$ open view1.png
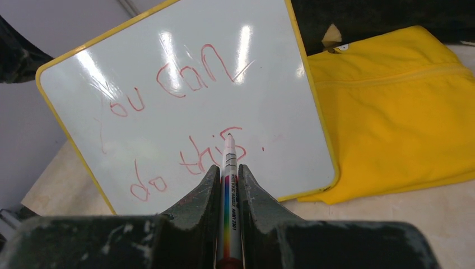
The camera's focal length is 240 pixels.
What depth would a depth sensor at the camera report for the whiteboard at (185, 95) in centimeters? 30.0
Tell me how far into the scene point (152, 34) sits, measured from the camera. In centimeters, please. 28.2
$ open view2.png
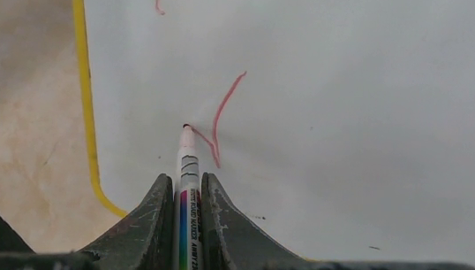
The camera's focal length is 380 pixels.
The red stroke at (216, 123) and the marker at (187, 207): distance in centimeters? 8.0
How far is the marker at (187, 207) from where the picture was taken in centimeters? 12.6
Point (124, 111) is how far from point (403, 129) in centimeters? 14.1
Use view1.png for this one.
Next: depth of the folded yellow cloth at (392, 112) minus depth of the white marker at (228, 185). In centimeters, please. 18.6
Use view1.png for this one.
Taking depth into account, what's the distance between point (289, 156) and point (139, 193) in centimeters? 23.1
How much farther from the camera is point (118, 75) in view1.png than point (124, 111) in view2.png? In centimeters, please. 10.1
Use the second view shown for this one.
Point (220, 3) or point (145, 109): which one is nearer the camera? point (220, 3)
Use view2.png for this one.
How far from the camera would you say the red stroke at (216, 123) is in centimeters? 20.0
